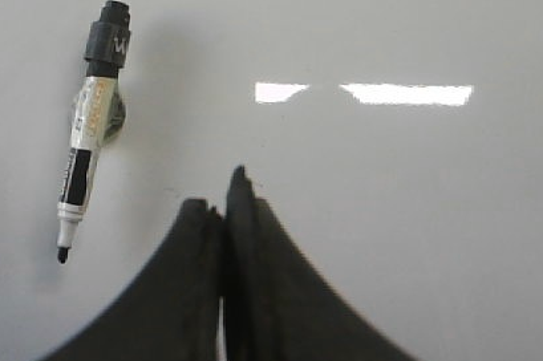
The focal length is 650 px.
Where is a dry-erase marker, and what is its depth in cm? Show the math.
Pixel: (90, 130)
Endpoints: (82, 217), (116, 2)
Size in pixels = √((116 − 82)² + (217 − 2)²) = 218 px
Physical size ≈ 11.4 cm
Distance from the camera = focal length × physical size / size in pixels = 650 × 11.4 / 218 = 34.0 cm
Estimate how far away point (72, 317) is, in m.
0.353
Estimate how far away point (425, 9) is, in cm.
37.2
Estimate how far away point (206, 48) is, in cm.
36.9
